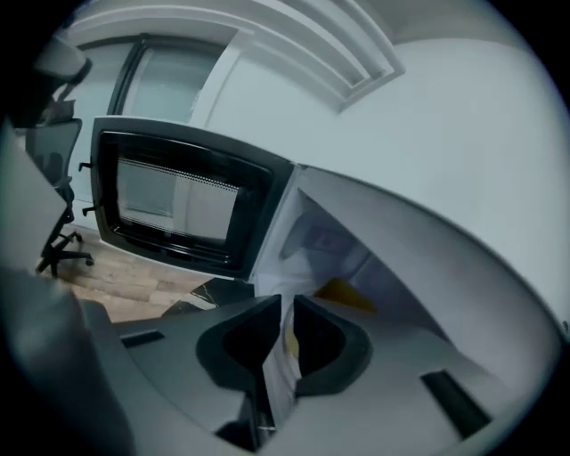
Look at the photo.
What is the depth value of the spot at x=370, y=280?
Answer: Approx. 28.7 cm.
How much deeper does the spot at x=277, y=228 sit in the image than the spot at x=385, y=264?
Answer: Approx. 15.1 cm.
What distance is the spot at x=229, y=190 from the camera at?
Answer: Approx. 18.1 cm.
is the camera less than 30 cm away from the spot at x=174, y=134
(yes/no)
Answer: Yes.
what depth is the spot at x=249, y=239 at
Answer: Approx. 21.6 cm.
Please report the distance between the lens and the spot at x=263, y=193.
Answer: Approx. 18.1 cm.
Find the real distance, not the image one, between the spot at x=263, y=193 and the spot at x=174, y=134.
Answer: Approx. 14.2 cm.
